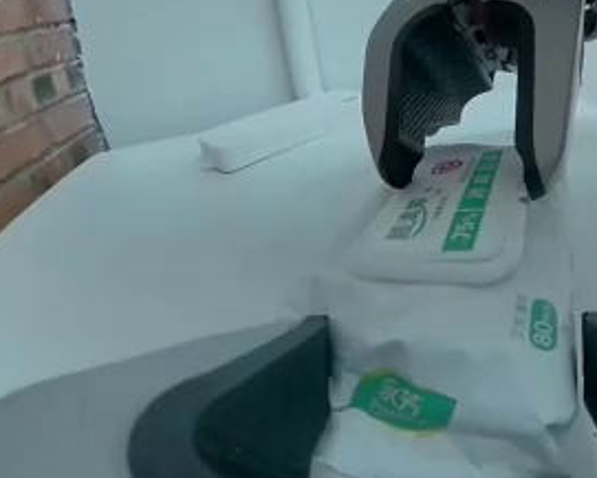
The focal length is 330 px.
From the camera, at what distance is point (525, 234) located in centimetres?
8.5

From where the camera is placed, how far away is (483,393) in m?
0.068

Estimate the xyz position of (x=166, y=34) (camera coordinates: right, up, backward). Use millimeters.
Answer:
(-235, 302, -499)

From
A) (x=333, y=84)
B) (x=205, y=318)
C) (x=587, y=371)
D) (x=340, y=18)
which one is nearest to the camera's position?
(x=587, y=371)

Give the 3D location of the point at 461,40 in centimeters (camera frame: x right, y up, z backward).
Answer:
(7.8, 10.4, -13.8)

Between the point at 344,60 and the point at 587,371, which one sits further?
the point at 344,60

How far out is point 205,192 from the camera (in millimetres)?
364

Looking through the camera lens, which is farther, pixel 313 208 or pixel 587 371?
pixel 313 208

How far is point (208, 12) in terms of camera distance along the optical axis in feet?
1.524

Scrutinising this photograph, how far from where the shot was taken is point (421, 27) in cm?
13.4

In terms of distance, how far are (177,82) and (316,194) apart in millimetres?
388

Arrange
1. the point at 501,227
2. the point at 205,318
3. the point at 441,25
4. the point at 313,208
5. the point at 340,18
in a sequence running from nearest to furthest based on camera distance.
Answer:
the point at 501,227
the point at 441,25
the point at 205,318
the point at 313,208
the point at 340,18

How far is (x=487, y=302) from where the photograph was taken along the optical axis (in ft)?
0.257

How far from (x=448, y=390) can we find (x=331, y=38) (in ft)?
1.675

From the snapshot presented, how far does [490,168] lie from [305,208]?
0.650ft

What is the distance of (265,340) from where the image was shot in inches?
3.28

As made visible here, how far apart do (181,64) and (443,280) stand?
571 millimetres

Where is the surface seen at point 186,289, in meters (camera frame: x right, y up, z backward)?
(-0.077, -0.035, -0.249)

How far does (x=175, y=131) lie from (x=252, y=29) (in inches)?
8.90

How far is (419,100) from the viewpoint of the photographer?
0.503 ft

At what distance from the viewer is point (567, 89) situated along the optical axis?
8.2 cm

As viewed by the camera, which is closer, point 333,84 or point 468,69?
point 468,69

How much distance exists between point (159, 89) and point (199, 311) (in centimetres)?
46.9
